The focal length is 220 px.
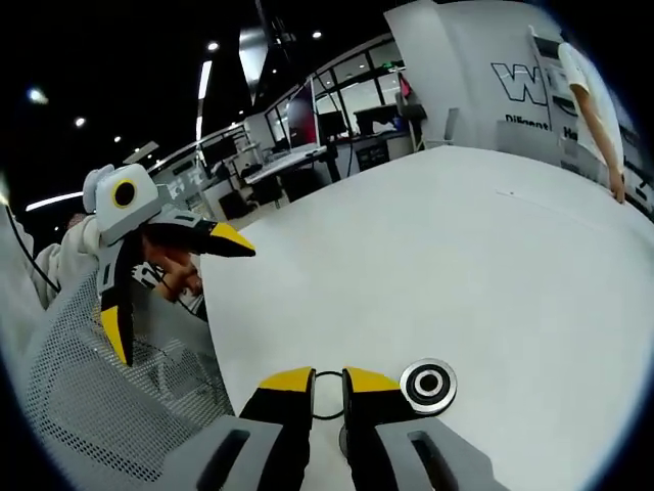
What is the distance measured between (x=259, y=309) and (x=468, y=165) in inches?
26.93

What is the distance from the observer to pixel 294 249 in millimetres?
350

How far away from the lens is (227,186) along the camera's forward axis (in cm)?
246.3

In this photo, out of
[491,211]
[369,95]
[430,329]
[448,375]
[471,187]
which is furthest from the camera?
[369,95]

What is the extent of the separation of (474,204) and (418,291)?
0.25m

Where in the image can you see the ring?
(327, 415)

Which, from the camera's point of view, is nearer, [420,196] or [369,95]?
[420,196]

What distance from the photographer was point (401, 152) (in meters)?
1.88

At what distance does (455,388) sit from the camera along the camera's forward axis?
0.357 feet

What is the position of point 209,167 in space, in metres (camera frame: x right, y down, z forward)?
(-1.511, -1.181, 2.255)

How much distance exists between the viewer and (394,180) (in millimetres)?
512

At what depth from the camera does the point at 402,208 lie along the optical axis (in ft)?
1.23

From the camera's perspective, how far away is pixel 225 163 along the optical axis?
2354 millimetres

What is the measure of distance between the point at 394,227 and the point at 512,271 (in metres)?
0.19

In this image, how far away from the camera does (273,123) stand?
338.1cm

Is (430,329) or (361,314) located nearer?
(430,329)

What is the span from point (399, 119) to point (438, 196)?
1972 millimetres

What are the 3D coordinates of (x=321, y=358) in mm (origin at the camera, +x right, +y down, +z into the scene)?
(-7, 87, 180)
